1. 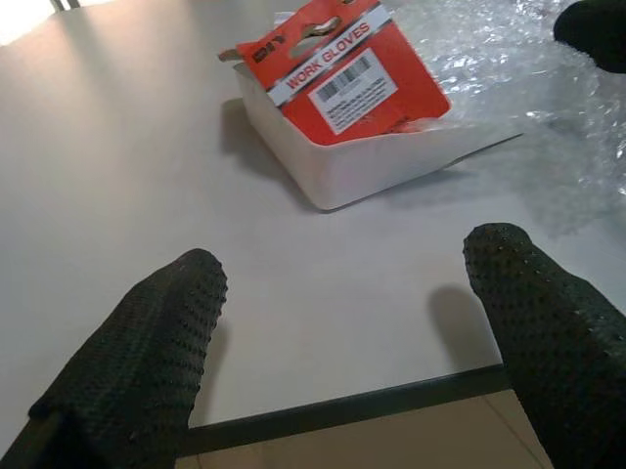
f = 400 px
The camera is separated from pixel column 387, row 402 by 10.1 centimeters.
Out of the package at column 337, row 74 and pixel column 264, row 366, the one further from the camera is the package at column 337, row 74.
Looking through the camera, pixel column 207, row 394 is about 10.6 centimeters away.
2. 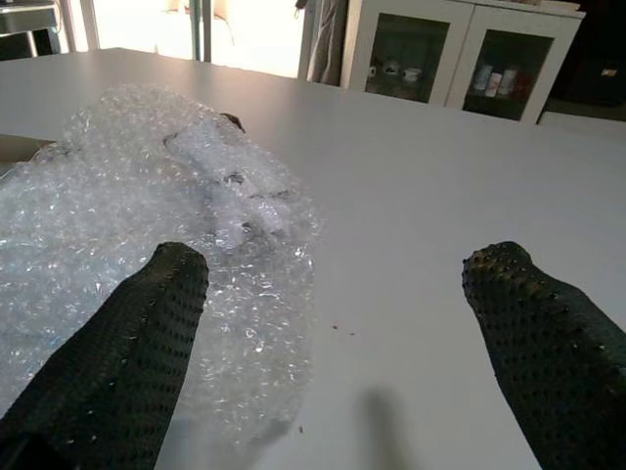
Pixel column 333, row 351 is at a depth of 16.9 centimeters.
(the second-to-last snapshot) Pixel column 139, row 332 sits 6.4 centimeters from the camera.
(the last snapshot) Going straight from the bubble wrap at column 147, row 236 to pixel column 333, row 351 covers 9.1 centimeters.
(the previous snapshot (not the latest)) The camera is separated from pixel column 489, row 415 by 9.6 centimeters.
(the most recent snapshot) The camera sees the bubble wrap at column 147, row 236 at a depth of 15.9 centimeters.
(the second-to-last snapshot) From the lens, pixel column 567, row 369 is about 6.3 centimeters away.
